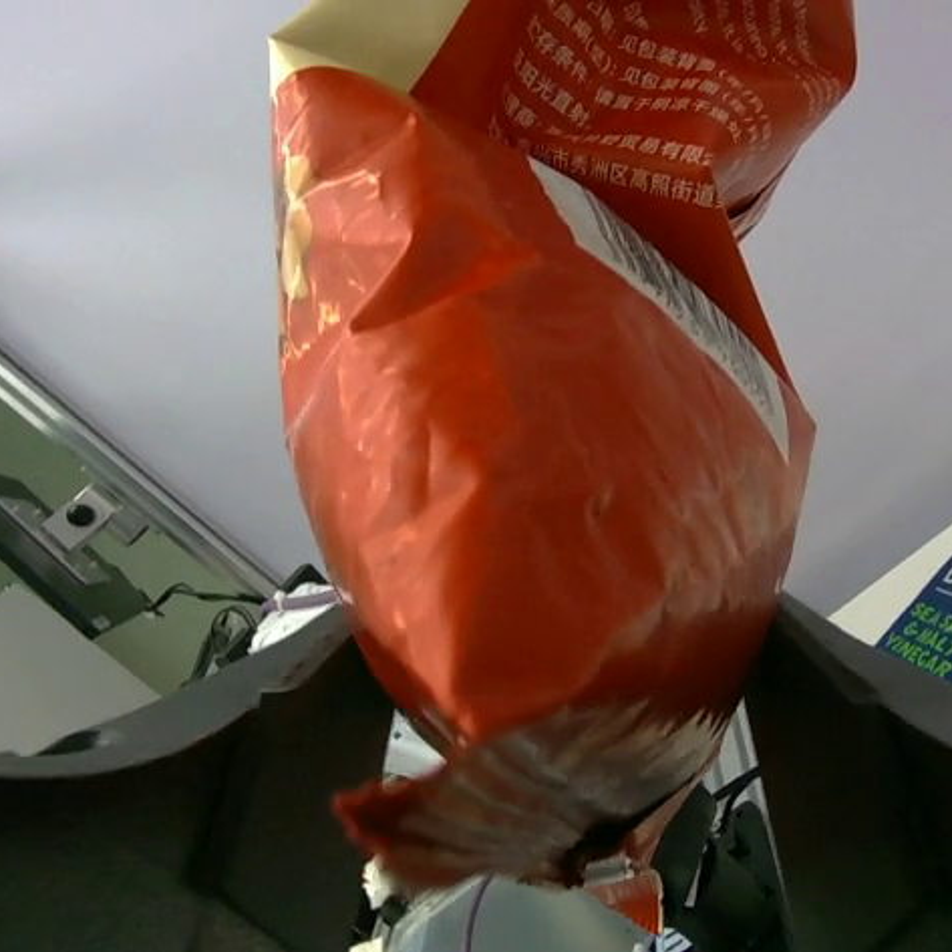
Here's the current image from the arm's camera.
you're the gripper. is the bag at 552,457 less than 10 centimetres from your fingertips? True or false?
True.
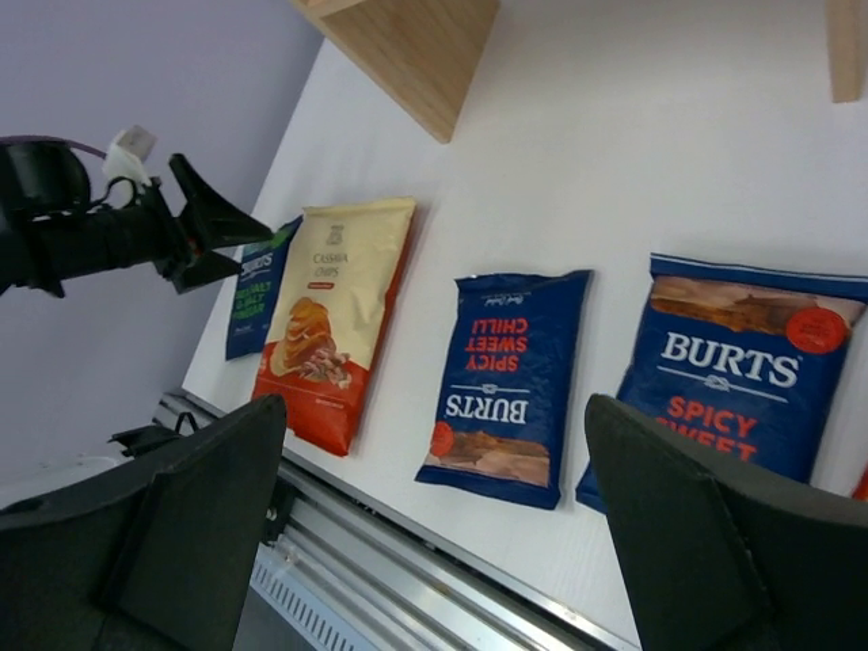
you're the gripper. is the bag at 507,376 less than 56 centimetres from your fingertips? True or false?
True.
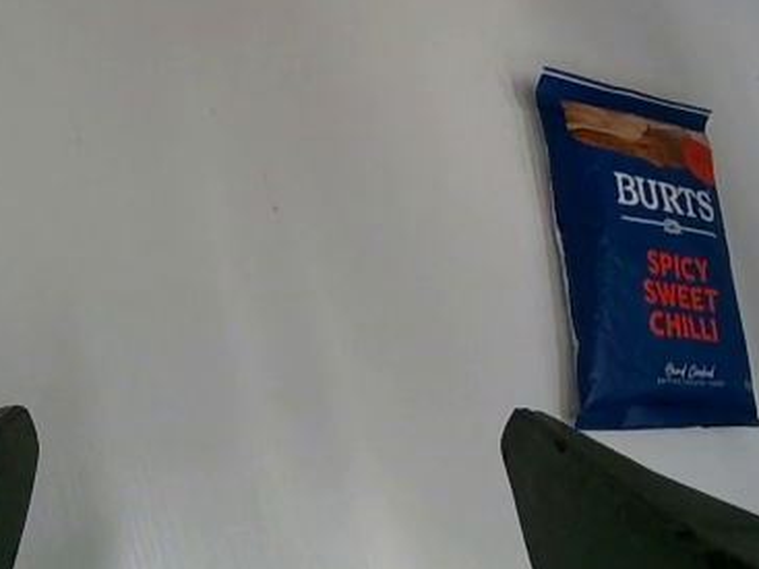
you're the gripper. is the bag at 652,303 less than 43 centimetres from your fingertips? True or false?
True.
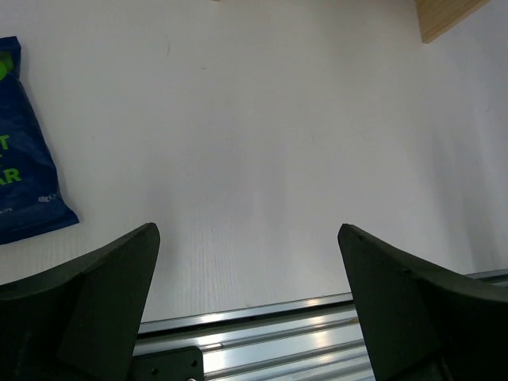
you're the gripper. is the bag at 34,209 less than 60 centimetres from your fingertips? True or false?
True.
